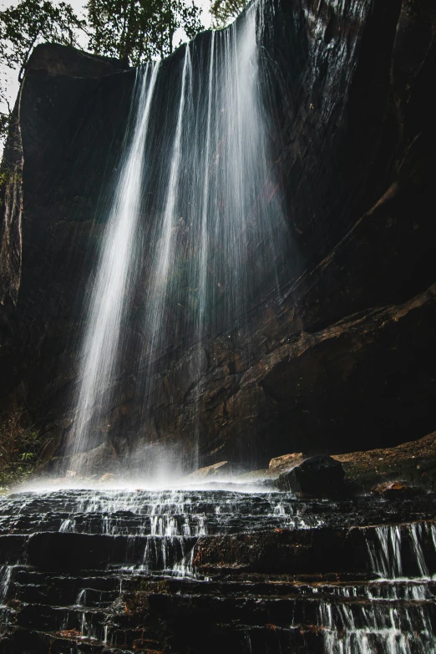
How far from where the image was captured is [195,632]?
11.4ft

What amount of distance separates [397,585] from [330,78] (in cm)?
1078

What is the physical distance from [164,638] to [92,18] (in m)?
26.1

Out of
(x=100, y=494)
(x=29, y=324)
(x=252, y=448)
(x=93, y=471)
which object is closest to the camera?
(x=100, y=494)

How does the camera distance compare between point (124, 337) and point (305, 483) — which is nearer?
point (305, 483)

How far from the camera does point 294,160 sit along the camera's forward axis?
10.8 metres

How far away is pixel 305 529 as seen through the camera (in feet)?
14.3

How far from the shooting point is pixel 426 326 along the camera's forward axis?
341 inches

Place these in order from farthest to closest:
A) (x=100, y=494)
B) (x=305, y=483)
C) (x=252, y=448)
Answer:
(x=252, y=448) → (x=100, y=494) → (x=305, y=483)

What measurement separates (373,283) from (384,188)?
8.11 feet

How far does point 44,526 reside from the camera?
5844mm

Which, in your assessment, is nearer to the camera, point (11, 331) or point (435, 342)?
point (435, 342)

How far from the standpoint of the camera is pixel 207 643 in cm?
339

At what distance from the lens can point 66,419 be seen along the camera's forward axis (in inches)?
661

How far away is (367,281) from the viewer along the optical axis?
9734 mm

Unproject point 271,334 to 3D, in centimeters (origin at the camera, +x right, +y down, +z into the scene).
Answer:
(183, 26, 1201)

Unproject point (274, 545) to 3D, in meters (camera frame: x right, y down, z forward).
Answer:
(0.69, 2.67, 4.23)

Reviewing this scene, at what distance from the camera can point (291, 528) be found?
4652 millimetres

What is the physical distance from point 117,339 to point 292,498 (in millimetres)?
12445

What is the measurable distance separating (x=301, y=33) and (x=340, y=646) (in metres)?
13.8

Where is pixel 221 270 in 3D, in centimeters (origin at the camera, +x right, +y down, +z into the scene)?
(16, -237, 1450)

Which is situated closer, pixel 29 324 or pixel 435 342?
pixel 435 342

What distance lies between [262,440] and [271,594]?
7717 millimetres
